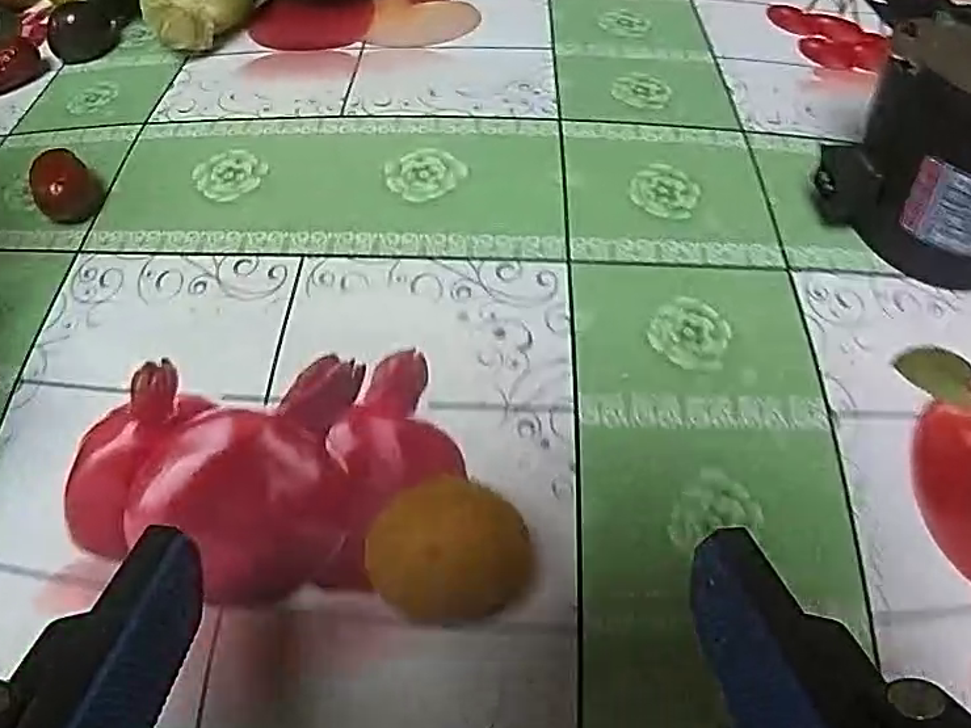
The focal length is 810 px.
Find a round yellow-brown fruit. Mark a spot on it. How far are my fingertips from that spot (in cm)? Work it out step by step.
Where the fingertips would meet: at (449, 545), depth ≈ 12.9 cm
Round yellow-brown fruit: at (446, 555), depth ≈ 13.0 cm
Ahead = object depth - fingertip depth = 13.0 - 12.9 = 0.1 cm
Right of the fingertips ≈ 0.0 cm
Down from the fingertips ≈ 0.2 cm
Straight-line distance = √(ahead² + right² + down²) = √(0.1² + 0.0² + 0.2²) = 0.2 cm
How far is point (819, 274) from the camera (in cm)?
19.4
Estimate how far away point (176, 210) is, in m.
0.221
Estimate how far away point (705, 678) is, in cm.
13.0
